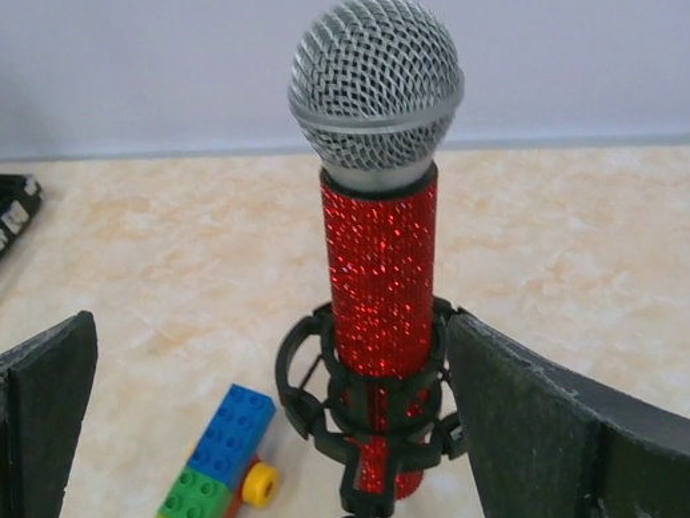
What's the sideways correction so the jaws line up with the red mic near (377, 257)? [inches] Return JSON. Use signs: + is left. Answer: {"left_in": -1.3}
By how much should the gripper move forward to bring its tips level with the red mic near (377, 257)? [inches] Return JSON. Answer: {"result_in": 1.6}
